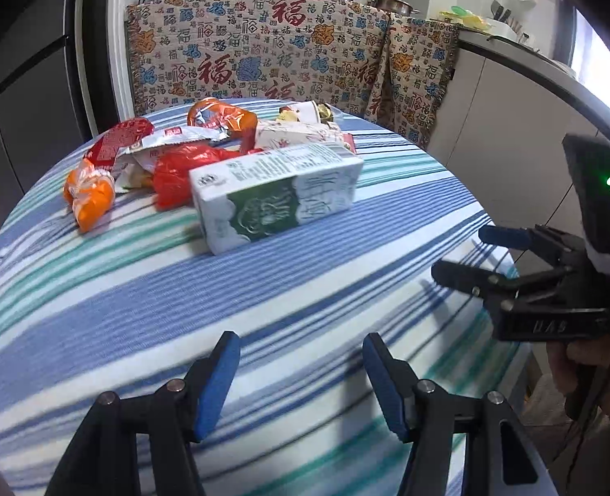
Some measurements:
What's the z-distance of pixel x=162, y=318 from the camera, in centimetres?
Around 12.3 centimetres
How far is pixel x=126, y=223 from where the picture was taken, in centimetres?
Around 17.0 centimetres
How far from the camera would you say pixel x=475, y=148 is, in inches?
Around 24.8 inches
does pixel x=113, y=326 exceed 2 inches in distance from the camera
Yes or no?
Yes
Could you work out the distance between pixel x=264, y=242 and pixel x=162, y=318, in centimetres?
Around 8.5 centimetres
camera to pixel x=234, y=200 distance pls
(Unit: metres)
Around 0.138 metres
